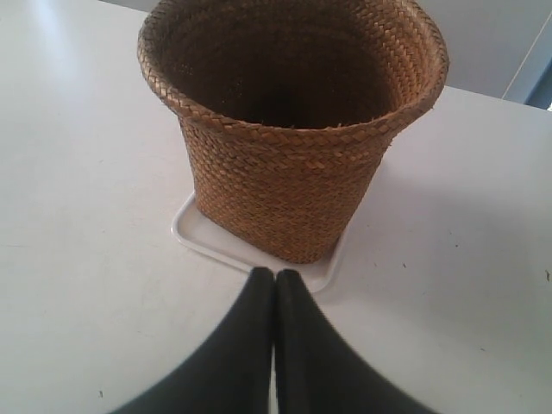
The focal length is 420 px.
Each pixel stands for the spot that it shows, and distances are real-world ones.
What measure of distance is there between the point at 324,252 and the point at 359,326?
3.63 inches

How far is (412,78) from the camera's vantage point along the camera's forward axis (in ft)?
1.28

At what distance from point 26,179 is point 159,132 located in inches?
7.14

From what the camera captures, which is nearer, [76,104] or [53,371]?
[53,371]

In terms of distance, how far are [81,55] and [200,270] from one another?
498 millimetres

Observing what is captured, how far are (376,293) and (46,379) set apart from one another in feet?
1.09

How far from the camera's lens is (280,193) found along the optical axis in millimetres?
368

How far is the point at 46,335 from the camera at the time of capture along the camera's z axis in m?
0.42

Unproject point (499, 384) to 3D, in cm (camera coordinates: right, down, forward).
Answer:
(21.4, 18.6, 40.8)

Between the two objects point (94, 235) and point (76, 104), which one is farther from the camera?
point (76, 104)

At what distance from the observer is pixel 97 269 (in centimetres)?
46.8

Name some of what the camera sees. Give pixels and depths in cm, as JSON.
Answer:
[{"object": "straw basket", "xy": [289, 165], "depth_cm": 32.7}, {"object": "white tray", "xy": [203, 241], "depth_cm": 50.0}]

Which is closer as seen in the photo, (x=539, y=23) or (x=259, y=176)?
(x=259, y=176)

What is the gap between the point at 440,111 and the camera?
69.7 centimetres

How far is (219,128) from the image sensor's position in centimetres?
29.0

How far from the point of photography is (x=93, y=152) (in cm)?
59.1

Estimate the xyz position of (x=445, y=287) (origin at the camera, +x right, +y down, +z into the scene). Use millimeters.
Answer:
(190, 111, 477)

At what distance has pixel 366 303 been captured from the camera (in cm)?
45.8
